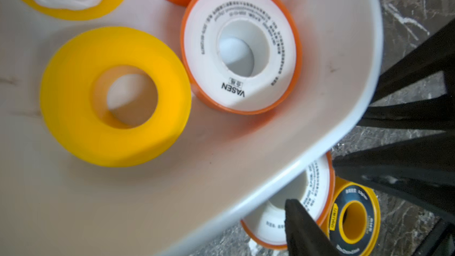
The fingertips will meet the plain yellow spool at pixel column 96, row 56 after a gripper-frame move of 6 cm to the left, 7 cm up and 2 cm forward.
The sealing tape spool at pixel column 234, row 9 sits 10 cm from the camera.
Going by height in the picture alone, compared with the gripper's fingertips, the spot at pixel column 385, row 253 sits lower.
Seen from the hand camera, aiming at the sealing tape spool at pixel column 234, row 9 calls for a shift up.
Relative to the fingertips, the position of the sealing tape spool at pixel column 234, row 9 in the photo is higher.
